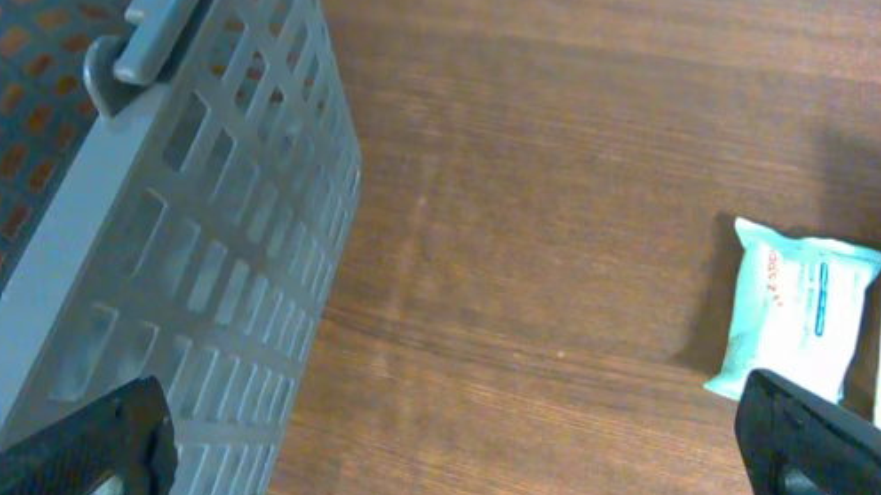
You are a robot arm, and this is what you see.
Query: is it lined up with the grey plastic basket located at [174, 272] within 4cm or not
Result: nope
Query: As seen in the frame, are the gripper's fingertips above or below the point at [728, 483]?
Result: The gripper's fingertips appear above the point at [728, 483] in the frame.
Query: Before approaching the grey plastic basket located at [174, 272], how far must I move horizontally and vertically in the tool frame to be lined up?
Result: It's 9.7cm left and 3.7cm down in the gripper's frame.
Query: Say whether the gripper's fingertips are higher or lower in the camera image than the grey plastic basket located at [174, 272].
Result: The gripper's fingertips are lower in the camera image.
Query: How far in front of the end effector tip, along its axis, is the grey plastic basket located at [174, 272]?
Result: Close to 9.6cm.
